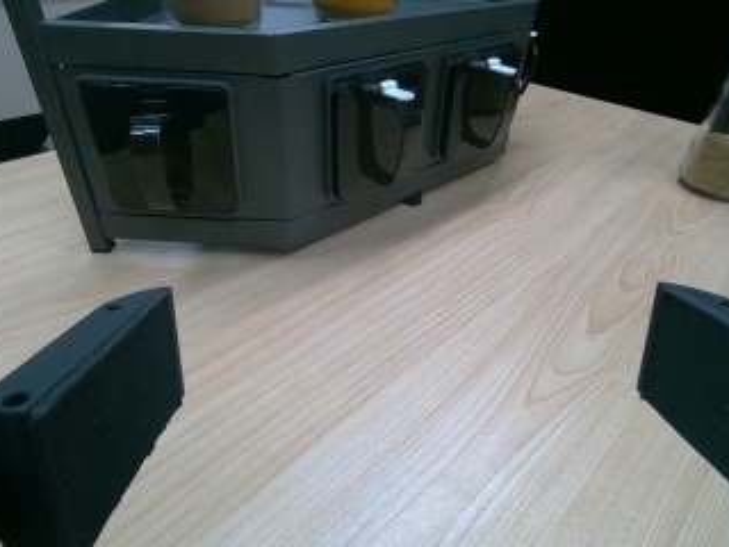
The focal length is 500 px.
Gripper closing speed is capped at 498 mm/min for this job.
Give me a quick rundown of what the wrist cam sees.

A dark grey rack with glossy black handled containers in its lower level sits on a wood-grain table, with the bottoms of a couple of jars visible on the shelf above. Another container with tan contents is partly in view at the right edge. Two dark gripper fingers show at the lower left and right, with clear table between them.

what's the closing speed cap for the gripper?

498 mm/min

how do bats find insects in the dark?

Many bats use echolocation, making calls and listening for the echoes.

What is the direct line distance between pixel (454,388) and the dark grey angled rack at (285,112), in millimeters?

201

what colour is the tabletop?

light wood tan

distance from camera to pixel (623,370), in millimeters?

296

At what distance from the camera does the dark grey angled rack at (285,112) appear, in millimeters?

319

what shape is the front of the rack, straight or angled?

It's angled, with a corner where two front faces meet.

